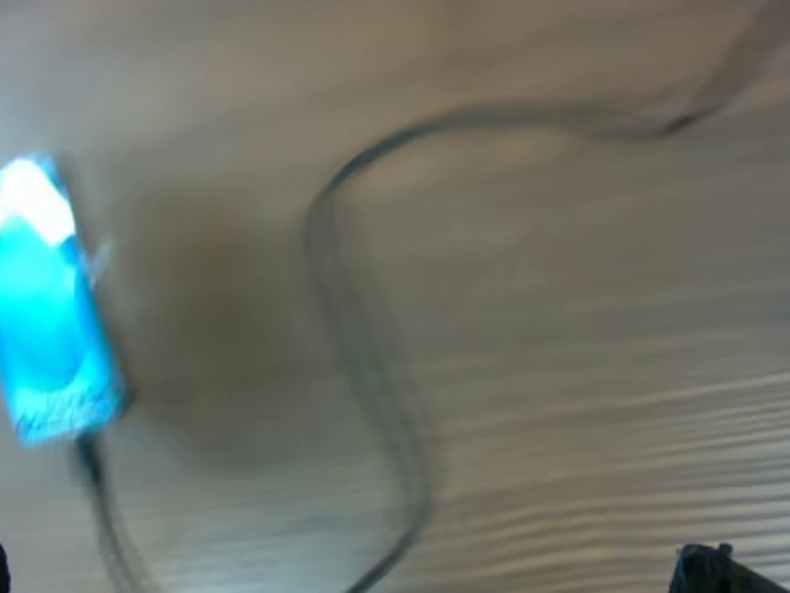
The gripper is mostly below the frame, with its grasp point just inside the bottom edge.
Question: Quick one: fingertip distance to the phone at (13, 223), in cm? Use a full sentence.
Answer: Measured from the fingertips, the phone at (13, 223) is 34.7 cm away.

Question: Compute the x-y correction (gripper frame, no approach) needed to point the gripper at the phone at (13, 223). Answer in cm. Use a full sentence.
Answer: To center the phone at (13, 223) on the tool axis, the gripper moves 18.1 cm to the left and 3.5 cm down.

